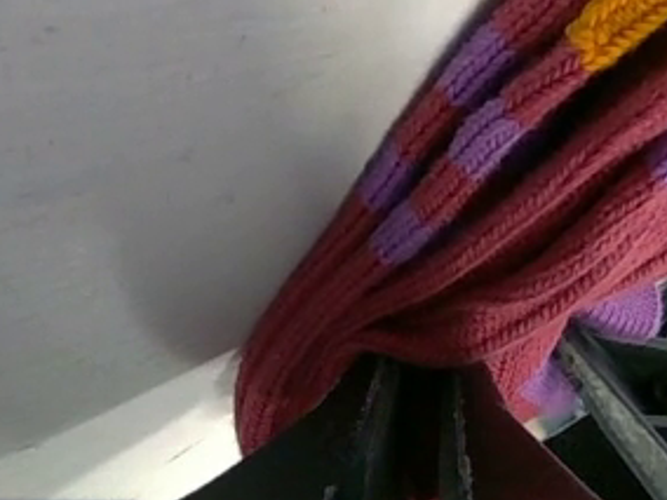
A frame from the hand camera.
What depth does the camera see the spot at 419,73 at in cm? About 10.3 cm
How far from the spot at 492,235 is the spot at 287,156 in cm? About 3.0 cm
Check whether the distance from the camera to the spot at 233,257 is below 5.9 cm. Yes or no? No
Which has the larger distance to the camera, the spot at 287,156 or the spot at 167,411? The spot at 167,411
